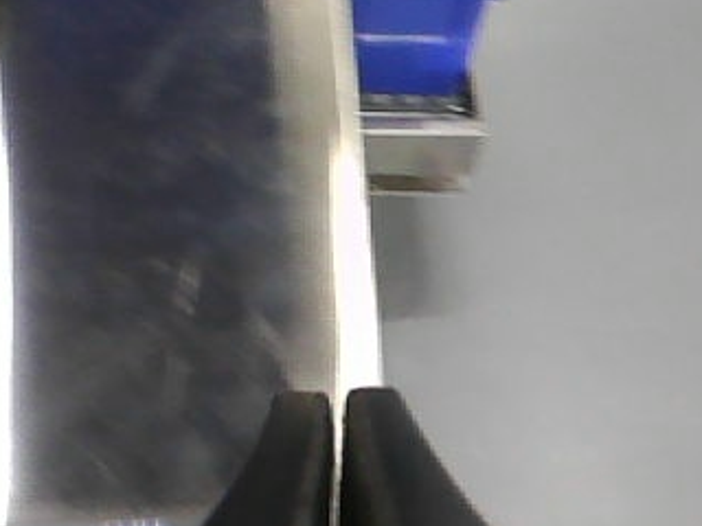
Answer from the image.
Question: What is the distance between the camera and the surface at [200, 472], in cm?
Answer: Around 32.9 cm

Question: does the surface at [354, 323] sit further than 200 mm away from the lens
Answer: Yes

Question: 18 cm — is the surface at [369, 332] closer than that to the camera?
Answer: No

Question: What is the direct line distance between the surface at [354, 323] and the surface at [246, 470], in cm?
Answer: Around 26.0 cm

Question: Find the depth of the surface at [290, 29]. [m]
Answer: Around 0.438 m

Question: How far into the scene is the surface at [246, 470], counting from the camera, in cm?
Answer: Around 9.6 cm

